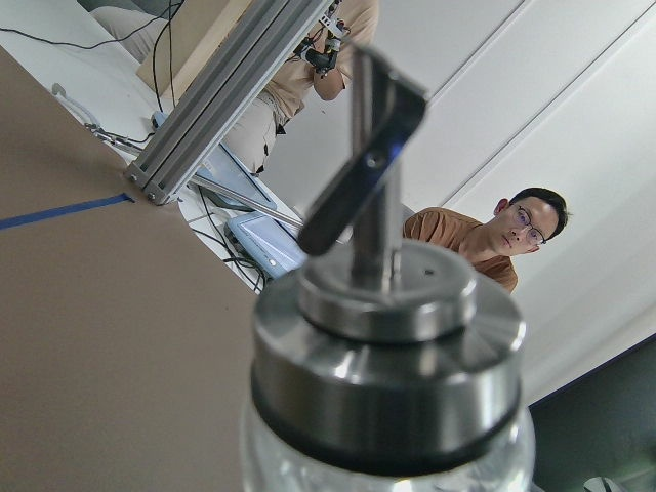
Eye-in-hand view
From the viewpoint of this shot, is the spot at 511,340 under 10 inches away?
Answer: Yes
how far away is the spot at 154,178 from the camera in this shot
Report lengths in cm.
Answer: ~60.3 centimeters
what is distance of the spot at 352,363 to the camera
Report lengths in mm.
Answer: ~157 millimeters
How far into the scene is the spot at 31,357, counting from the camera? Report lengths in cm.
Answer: ~34.7 centimeters
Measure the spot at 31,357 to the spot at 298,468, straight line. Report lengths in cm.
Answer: ~27.2 centimeters
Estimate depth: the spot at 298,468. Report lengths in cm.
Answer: ~17.3 centimeters
